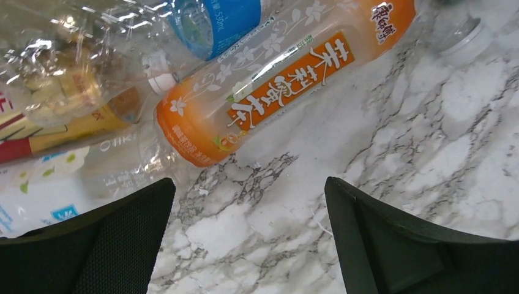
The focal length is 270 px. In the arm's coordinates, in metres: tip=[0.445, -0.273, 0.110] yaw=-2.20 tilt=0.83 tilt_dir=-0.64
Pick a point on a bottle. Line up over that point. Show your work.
Bottle: pixel (85, 50)
Going straight down, the gripper lands at: (252, 165)
Offset right in the image ~ -0.101 m
Offset up in the image ~ 0.080 m
Image right, in the arm's axes = (cos(yaw), sin(yaw)) = (cos(-2.20), sin(-2.20)) = (-0.589, -0.808)
Image up, in the arm's axes = (-sin(yaw), cos(yaw)) = (0.808, -0.589)
Move = offset right * image right + offset up * image up = -0.101 * (-0.589, -0.808) + 0.080 * (0.808, -0.589) = (0.124, 0.034) m
Goal = tip + move = (0.445, -0.273) + (0.124, 0.034) = (0.569, -0.239) m
Distance to move = sqrt(0.124**2 + 0.034**2) = 0.129 m
Lined up already (within 0.02 m)? 0.129 >= 0.02, so no
